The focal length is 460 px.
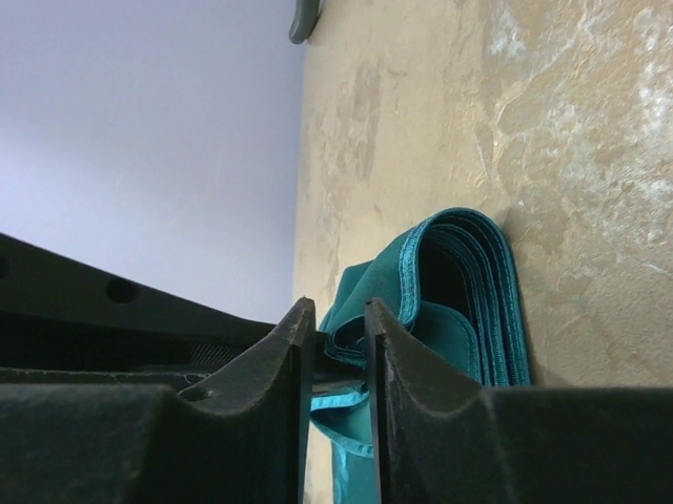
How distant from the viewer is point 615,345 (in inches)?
4.02

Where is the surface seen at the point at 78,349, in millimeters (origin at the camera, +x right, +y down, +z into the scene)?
(-78, 29, 138)

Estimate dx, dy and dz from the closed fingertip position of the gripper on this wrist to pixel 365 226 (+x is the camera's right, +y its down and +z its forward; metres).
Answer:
(0.019, -0.035, 0.162)

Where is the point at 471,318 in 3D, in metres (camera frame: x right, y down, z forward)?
(0.046, 0.023, 0.156)

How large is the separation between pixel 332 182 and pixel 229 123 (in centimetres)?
33.2

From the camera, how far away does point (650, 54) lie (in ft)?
0.313

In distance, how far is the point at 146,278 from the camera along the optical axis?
0.700 metres

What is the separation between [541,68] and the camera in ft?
0.431

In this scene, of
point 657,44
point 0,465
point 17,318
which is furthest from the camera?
point 17,318

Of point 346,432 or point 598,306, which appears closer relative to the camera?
point 598,306

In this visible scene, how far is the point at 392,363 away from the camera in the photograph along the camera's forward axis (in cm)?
8.9

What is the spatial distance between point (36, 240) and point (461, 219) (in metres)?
0.701

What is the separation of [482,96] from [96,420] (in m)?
0.163

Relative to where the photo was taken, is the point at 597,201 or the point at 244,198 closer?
the point at 597,201

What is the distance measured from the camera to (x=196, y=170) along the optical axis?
68.6cm

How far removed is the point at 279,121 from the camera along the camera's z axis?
2.269ft

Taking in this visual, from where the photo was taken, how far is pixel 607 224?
10.6 cm

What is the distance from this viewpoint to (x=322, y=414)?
0.302 metres

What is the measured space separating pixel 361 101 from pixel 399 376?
278mm

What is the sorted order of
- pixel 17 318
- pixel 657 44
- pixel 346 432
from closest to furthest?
pixel 657 44 → pixel 17 318 → pixel 346 432

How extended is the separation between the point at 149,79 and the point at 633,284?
0.694 metres

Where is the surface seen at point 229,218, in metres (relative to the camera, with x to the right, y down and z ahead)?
(-0.164, -0.051, 0.708)

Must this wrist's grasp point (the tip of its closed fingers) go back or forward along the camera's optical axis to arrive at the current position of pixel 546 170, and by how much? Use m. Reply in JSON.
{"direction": "back", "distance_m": 0.022}

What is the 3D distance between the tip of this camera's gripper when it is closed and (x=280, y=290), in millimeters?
601

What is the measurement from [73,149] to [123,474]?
28.99 inches

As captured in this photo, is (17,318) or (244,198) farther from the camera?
(244,198)

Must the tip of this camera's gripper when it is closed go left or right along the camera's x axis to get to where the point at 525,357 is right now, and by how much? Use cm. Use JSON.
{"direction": "right", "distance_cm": 5.4}
